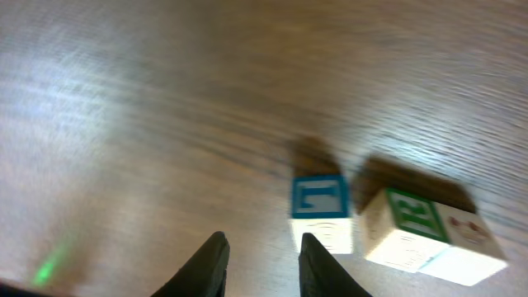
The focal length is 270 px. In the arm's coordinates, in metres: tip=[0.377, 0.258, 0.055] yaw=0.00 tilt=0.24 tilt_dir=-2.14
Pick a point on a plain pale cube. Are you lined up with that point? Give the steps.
Plain pale cube: at (472, 260)
Where the gripper would land: (277, 146)
Error right in the image ≈ 0.100 m
Error up in the image ≈ -0.036 m
Image right, in the arm's axes = (cos(yaw), sin(yaw)) = (cos(0.00), sin(0.00)) = (1.000, 0.000)
Image up, in the arm's axes = (-sin(yaw), cos(yaw)) = (0.000, 1.000)
Move = error right × image right + error up × image up = 0.100 × (1.000, 0.000) + (-0.036) × (0.000, 1.000) = (0.100, -0.036) m
Target = tip + move = (0.377, 0.258) + (0.100, -0.036) = (0.477, 0.222) m
Distance to move = √(0.100² + (-0.036)²) = 0.106 m
Lined up (within 0.02 m)? 0.106 ≥ 0.02, so no
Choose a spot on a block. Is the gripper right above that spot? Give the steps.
Block: at (322, 217)
Where the gripper would land: (277, 146)
Error right in the image ≈ 0.025 m
Error up in the image ≈ -0.021 m
Image right, in the arm's axes = (cos(yaw), sin(yaw)) = (cos(0.00), sin(0.00)) = (1.000, 0.000)
Image up, in the arm's axes = (-sin(yaw), cos(yaw)) = (0.000, 1.000)
Move = error right × image right + error up × image up = 0.025 × (1.000, 0.000) + (-0.021) × (0.000, 1.000) = (0.025, -0.021) m
Target = tip + move = (0.377, 0.258) + (0.025, -0.021) = (0.402, 0.237) m
Distance to move = √(0.025² + (-0.021)²) = 0.033 m
Lined up (within 0.02 m)? 0.033 ≥ 0.02, so no
